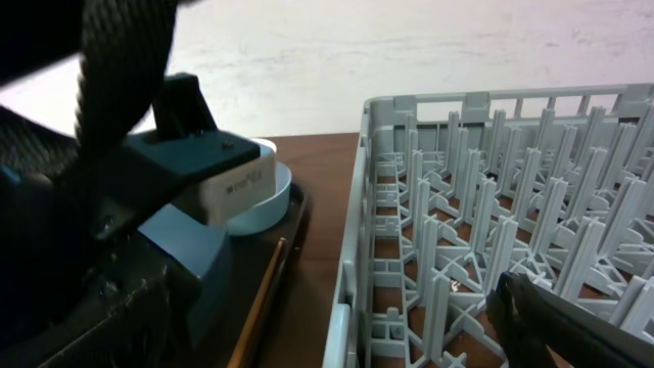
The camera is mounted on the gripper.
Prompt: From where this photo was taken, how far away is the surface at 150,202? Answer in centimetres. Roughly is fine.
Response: I'd estimate 12 centimetres.

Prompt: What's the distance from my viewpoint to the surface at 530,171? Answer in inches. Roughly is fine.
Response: Maybe 12 inches.

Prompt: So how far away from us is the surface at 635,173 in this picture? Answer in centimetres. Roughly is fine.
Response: 39 centimetres from the camera.

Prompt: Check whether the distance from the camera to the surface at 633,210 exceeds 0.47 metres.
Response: nope

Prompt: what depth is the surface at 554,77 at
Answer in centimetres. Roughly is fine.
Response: Around 53 centimetres.

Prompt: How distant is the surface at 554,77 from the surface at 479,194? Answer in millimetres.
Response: It comes to 397 millimetres.

